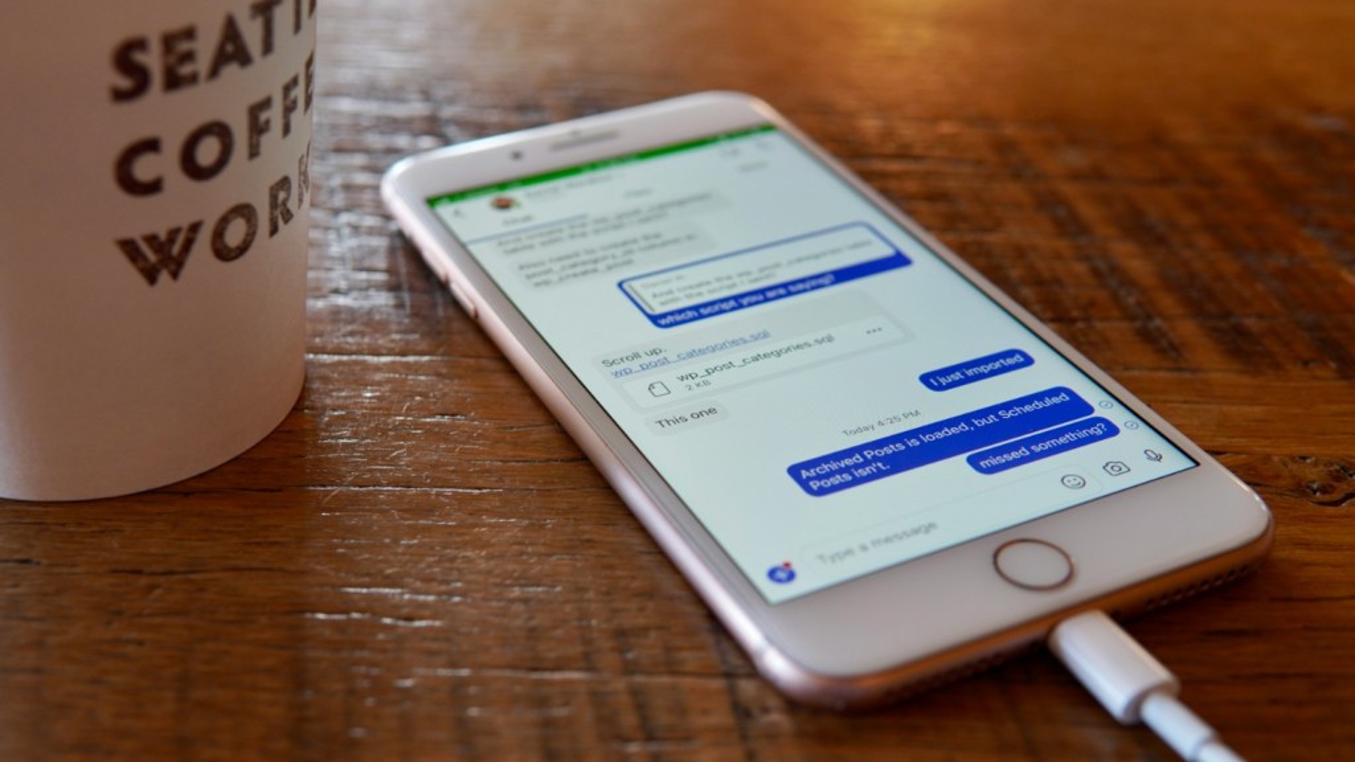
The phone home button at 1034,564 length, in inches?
0.4 inches
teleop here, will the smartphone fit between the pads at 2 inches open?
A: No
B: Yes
A
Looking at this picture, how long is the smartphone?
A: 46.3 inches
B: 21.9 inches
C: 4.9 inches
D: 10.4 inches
C
